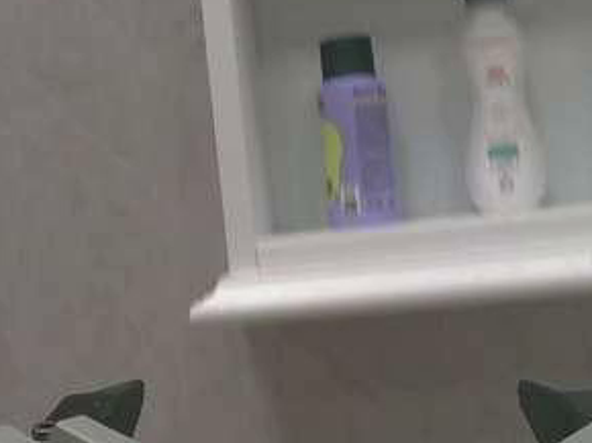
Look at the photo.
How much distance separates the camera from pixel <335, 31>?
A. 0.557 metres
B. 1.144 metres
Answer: A
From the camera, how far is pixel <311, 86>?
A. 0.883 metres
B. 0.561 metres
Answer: B
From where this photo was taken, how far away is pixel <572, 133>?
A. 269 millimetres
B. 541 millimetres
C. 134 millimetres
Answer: B
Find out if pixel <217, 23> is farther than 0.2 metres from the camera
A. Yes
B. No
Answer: A
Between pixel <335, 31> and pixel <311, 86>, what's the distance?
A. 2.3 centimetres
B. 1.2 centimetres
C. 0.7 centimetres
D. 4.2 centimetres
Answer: D
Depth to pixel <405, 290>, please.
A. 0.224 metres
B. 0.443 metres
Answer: B
